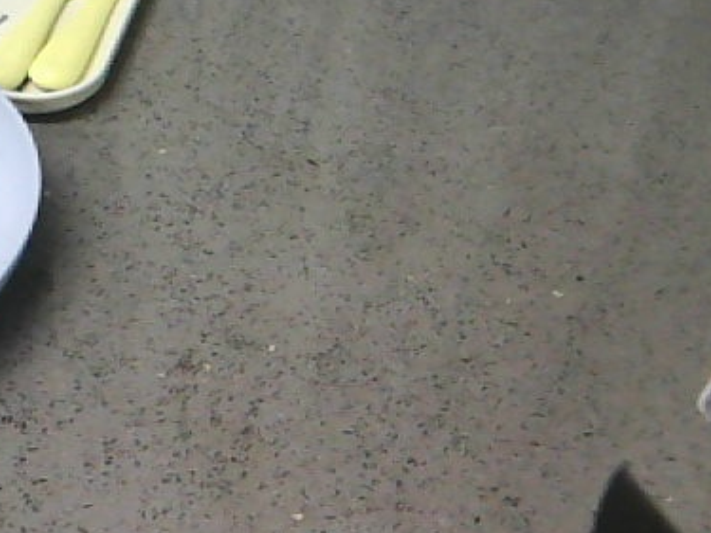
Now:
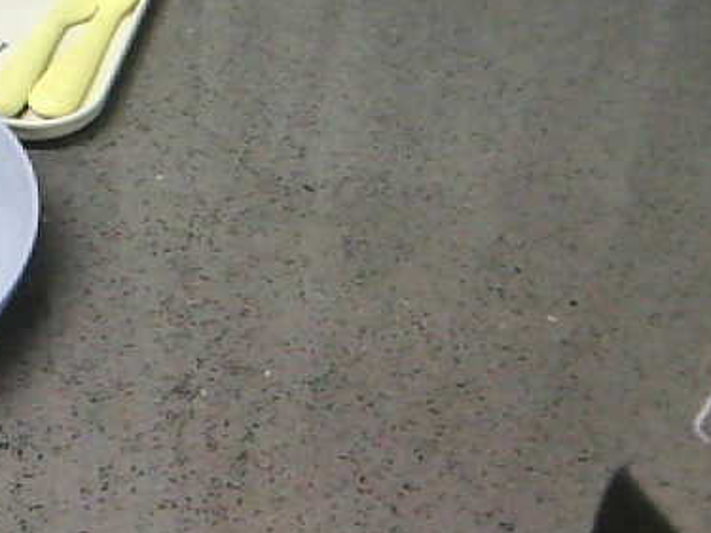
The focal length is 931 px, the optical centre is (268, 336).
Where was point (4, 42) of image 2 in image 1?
[5, 14]
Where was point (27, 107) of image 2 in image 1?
[28, 79]
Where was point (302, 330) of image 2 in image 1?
[306, 305]
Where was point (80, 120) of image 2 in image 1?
[82, 93]
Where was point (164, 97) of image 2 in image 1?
[166, 70]
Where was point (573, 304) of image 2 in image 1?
[579, 279]
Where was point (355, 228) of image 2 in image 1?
[360, 203]
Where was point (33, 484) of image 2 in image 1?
[36, 458]
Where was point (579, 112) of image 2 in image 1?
[586, 86]
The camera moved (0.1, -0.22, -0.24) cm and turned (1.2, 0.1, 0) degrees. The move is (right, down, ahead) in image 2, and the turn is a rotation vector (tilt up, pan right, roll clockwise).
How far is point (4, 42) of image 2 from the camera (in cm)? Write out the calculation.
Same point in image 1: (5, 14)
Lens distortion: small
With the camera's turn undone = (5, 14) rotated by (-1.2, -0.1, 0) degrees = (5, 36)
Parallax in y = 36 - 42 = -6 px, too small to triangulate
Estimated depth: about 47.8 cm
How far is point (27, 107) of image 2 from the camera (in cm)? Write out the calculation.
Same point in image 1: (28, 79)
Lens distortion: small
With the camera's turn undone = (28, 79) rotated by (-1.2, -0.1, 0) degrees = (28, 100)
Parallax in y = 100 - 107 = -7 px, too small to triangulate
Estimated depth: about 43.7 cm
